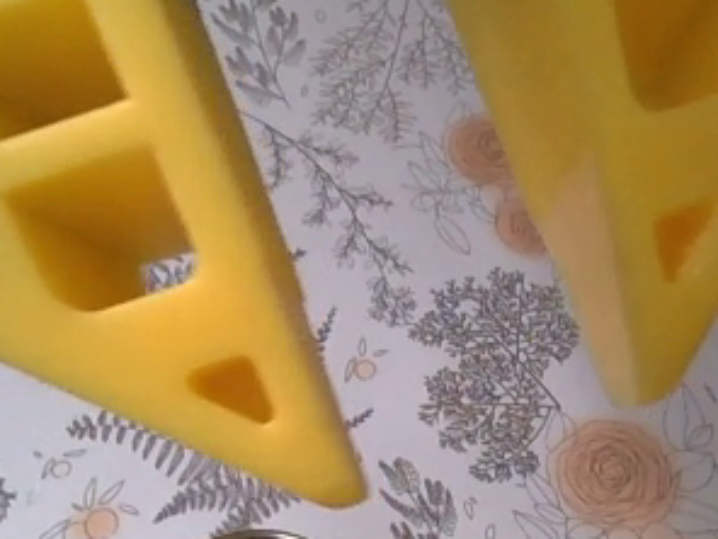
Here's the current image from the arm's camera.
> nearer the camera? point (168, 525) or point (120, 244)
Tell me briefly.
The closer one is point (120, 244).
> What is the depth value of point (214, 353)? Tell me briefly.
It's about 7.1 centimetres away.
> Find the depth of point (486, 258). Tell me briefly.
35.7 centimetres or so.
